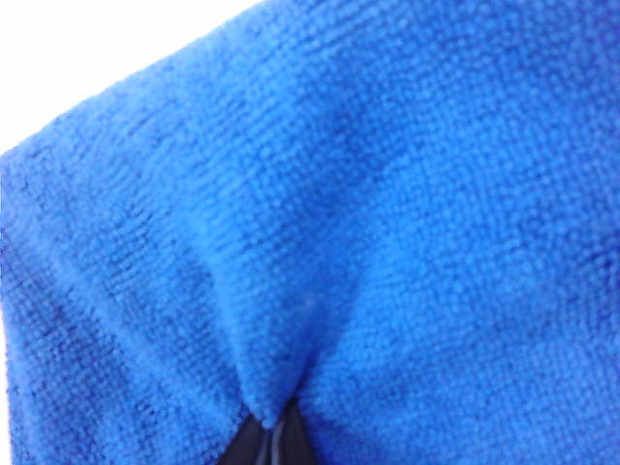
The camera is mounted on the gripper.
At what distance from the camera does the point at (525, 344) appear? Round it.
Answer:
Around 3 in.
If I'm looking through this camera, how far away is the point at (135, 173)? Round it.
Answer:
Around 4 in.
How far away from the viewer does the point at (109, 148) sit? Round it.
Answer:
Around 4 in.
What depth does the camera see the point at (425, 170) at? Round it.
Answer:
Around 3 in.
What's the depth to the point at (268, 449)? Round it.
Answer:
Around 3 in.
please estimate depth for the point at (567, 81)
Round it.
Answer:
Around 3 in.
